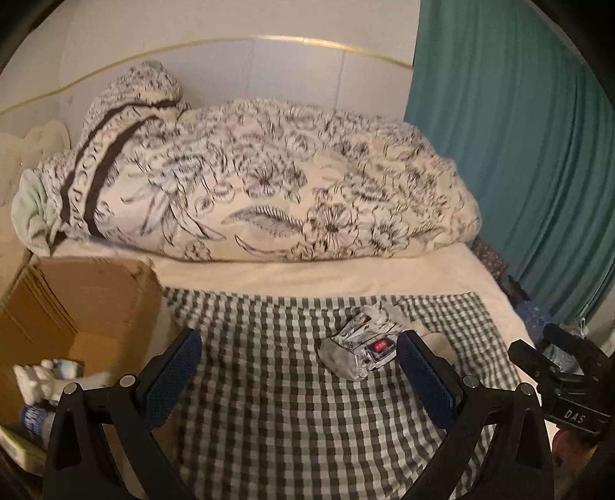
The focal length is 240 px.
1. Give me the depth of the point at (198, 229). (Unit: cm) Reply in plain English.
From the viewpoint of this photo, the point at (198, 229) is 36.8 centimetres away.
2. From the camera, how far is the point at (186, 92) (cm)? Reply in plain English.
The point at (186, 92) has a depth from the camera of 80.3 centimetres.
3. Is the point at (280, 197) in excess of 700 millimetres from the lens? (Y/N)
N
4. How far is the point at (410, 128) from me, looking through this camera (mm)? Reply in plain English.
From the lens, the point at (410, 128) is about 626 millimetres away.
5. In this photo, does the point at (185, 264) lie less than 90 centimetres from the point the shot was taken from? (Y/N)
Y
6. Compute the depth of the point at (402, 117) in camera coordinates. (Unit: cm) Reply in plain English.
The depth of the point at (402, 117) is 89.6 centimetres.
